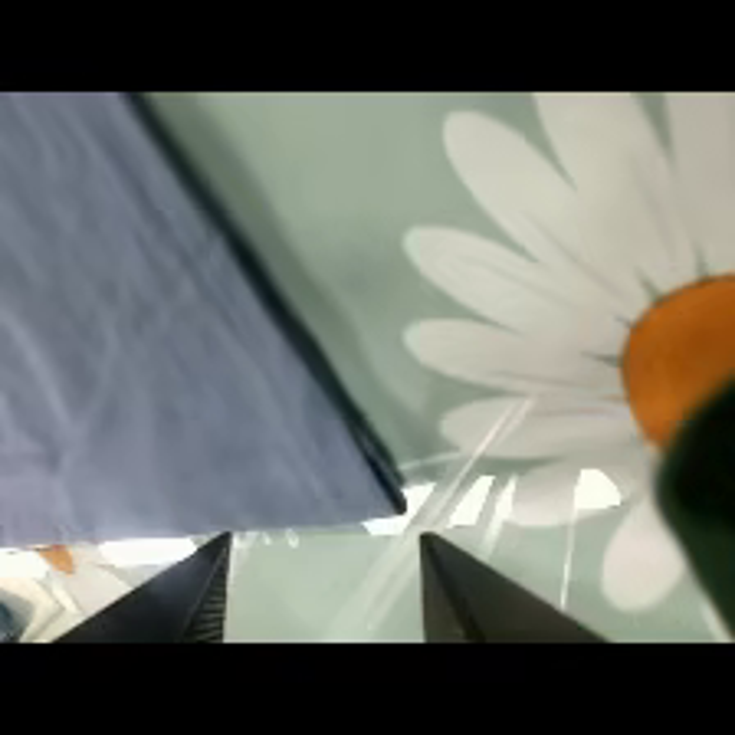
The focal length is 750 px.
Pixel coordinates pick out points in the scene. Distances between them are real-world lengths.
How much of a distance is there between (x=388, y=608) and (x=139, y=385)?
0.357 feet

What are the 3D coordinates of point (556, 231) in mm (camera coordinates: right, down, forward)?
(42, -31, 134)

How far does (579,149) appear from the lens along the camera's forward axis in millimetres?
123

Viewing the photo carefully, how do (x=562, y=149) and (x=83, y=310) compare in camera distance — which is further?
(x=83, y=310)

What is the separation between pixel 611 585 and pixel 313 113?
0.128m

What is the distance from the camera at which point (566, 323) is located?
0.473ft

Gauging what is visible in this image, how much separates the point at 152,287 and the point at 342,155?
3.12 inches

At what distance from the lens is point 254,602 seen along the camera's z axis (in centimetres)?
29.6

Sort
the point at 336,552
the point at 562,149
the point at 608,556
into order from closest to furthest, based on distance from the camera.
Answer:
the point at 562,149 → the point at 608,556 → the point at 336,552

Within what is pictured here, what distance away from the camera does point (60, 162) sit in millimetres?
196

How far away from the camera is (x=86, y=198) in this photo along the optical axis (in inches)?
7.83

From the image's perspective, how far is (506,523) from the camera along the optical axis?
18.8 centimetres

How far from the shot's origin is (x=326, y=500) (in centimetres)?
22.5

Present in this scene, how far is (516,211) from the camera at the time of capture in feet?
0.445

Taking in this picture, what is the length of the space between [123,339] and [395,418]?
0.094 metres

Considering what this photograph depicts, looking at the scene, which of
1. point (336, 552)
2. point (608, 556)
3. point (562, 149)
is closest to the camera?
point (562, 149)

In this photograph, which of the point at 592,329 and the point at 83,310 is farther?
the point at 83,310

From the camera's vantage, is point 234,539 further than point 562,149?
Yes

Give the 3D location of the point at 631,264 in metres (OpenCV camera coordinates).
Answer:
(0.054, -0.025, 0.130)

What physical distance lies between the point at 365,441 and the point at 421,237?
0.064m

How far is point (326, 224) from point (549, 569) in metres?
0.102

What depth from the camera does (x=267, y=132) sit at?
0.507ft

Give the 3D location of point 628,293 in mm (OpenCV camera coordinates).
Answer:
(55, -20, 133)
